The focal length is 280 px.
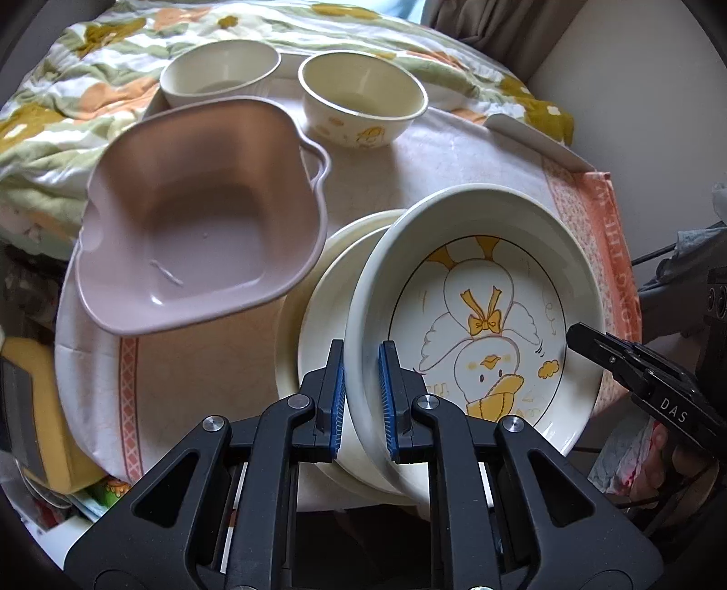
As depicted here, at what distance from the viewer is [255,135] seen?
0.185 m

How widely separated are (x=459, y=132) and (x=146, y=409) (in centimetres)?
43.5

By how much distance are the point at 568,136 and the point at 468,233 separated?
1.003 metres

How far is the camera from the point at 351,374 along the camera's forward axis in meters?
0.095

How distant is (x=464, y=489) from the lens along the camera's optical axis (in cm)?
4.4

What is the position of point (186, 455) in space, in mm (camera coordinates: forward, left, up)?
(50, 45, -45)

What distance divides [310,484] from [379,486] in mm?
69

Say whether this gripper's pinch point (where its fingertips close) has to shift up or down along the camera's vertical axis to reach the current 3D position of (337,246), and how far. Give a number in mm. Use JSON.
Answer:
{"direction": "up", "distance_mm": 57}

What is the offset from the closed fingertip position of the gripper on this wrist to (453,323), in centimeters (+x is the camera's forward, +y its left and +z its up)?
(1.2, -4.8, 1.2)

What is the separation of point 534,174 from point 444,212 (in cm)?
33.1

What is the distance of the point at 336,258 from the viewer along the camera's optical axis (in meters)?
0.180

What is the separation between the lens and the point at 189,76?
0.645 ft

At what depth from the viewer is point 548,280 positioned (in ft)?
0.509

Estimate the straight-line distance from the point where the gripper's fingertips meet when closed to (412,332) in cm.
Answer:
2.6

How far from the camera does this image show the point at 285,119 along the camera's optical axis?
0.169 meters

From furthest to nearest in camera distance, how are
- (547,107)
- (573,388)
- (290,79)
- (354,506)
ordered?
1. (547,107)
2. (290,79)
3. (354,506)
4. (573,388)

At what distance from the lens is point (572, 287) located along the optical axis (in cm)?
15.1

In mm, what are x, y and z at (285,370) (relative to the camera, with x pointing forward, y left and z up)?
(149, 45, -51)

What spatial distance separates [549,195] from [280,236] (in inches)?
15.04

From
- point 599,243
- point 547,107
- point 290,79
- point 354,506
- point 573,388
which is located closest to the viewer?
point 573,388

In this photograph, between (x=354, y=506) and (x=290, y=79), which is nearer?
(x=354, y=506)

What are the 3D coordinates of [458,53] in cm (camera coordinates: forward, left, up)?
(80.4, -37.7, 90.7)

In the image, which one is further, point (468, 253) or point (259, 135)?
point (259, 135)

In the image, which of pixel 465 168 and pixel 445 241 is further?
pixel 465 168

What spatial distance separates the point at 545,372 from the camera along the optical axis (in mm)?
148

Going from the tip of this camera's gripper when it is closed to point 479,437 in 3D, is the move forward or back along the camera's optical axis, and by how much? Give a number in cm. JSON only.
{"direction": "back", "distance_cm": 6.7}

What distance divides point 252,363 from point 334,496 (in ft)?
0.379
